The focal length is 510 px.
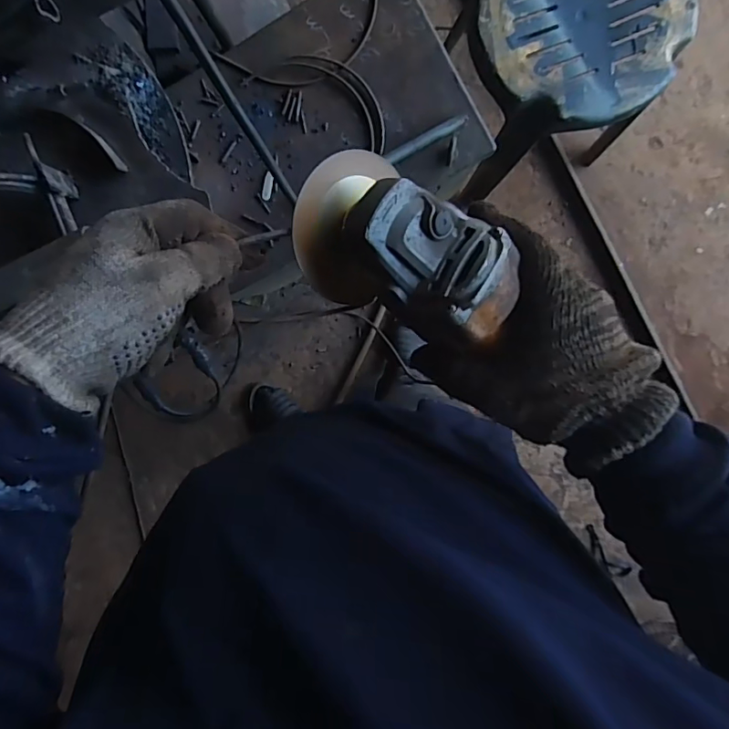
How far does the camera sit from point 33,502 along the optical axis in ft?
0.783

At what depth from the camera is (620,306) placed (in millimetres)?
1211

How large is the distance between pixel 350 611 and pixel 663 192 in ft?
4.242

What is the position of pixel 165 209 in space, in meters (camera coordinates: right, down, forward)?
(-0.109, -0.085, 0.262)

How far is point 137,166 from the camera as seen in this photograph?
409 millimetres

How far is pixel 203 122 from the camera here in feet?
2.322

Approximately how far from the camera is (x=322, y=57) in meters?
0.688

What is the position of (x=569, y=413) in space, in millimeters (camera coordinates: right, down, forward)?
(113, 25, 307)

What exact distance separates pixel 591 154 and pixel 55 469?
4.029 feet

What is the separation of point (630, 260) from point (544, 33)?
1.976 feet

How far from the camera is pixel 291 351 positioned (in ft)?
4.142

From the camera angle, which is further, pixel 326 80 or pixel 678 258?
pixel 678 258

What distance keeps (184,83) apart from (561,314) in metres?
0.671

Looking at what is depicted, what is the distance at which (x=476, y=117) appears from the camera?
67.9cm

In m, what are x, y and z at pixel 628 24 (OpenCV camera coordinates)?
(0.395, -0.518, 0.765)

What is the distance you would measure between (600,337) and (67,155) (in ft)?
1.452

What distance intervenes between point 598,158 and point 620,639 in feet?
3.867

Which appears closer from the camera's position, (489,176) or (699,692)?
(699,692)

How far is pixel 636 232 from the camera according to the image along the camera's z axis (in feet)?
3.954

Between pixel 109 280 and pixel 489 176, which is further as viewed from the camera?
pixel 489 176

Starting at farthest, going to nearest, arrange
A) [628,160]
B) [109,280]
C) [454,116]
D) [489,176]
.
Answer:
[628,160] > [489,176] > [454,116] > [109,280]

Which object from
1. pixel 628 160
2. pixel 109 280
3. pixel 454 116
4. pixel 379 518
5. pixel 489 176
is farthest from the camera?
pixel 628 160

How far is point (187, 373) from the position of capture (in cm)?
128.4
